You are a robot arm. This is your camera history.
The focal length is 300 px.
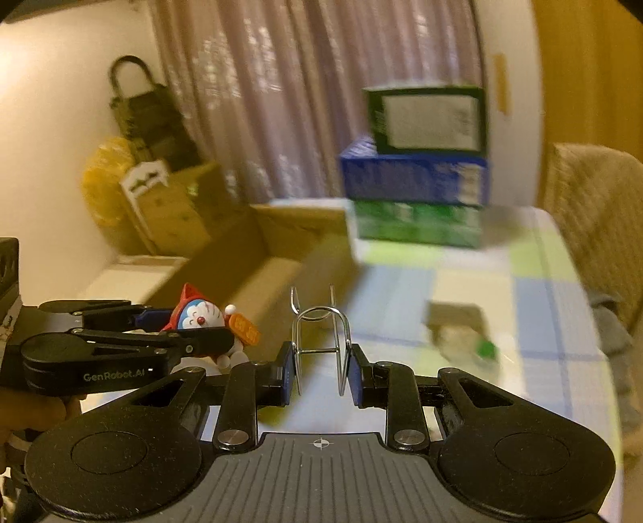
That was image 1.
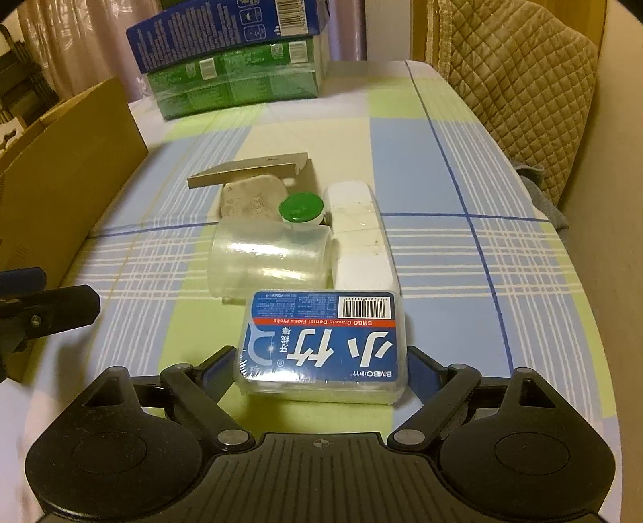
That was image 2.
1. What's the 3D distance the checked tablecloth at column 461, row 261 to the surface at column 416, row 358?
approximately 111 mm
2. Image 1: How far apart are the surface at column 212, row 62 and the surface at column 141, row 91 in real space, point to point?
approximately 546 mm
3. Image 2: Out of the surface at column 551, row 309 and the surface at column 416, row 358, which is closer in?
the surface at column 416, row 358
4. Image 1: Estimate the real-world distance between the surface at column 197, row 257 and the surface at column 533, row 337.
approximately 556 mm
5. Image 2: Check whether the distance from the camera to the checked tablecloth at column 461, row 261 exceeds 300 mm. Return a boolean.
false
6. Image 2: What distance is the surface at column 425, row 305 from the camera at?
approximately 181 mm
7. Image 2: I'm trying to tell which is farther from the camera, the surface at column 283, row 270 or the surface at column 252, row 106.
the surface at column 252, row 106
